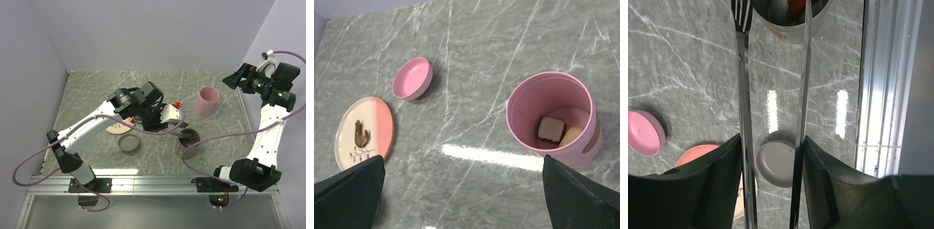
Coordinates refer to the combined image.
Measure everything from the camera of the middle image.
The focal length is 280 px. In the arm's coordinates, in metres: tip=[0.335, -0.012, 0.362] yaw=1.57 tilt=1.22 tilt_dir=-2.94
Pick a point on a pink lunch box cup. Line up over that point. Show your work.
Pink lunch box cup: pixel (555, 118)
Where the gripper would land: (575, 196)
Gap right in the picture ≈ -0.013 m
Gap up in the picture ≈ 0.124 m
Picture right, in the arm's axes = (cos(yaw), sin(yaw)) = (cos(1.57), sin(1.57)) = (0.001, 1.000)
Picture up, in the arm's axes = (-sin(yaw), cos(yaw)) = (-1.000, 0.001)
Move = gap right * picture right + gap up * picture up = -0.013 * (0.001, 1.000) + 0.124 * (-1.000, 0.001) = (-0.124, -0.013) m
New position = tip + move = (0.335, -0.012) + (-0.124, -0.013) = (0.211, -0.025) m
Length of the move = sqrt((-0.124)^2 + (-0.013)^2) = 0.125 m
Lined up already (within 0.02 m)? 0.125 >= 0.02, so no
